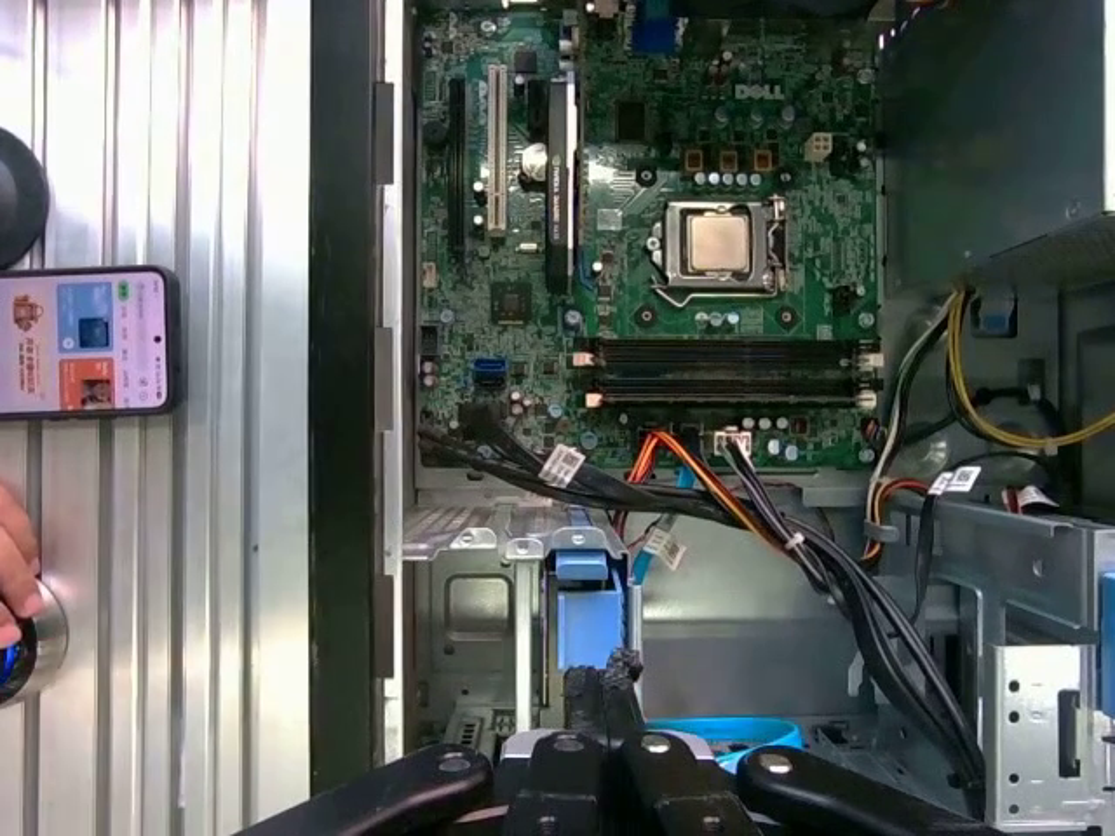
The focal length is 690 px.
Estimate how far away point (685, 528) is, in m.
0.382
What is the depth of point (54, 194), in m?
0.375
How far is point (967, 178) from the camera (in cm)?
30.3
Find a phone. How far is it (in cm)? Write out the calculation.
Position in the image: (87, 331)
Endpoints: (89, 269), (89, 417)
Size in pixels = 417 - 269 = 148 px
Physical size ≈ 7.9 cm
Distance = focal length × physical size / size in pixels = 690 × 7.9 / 148 = 36.8 cm
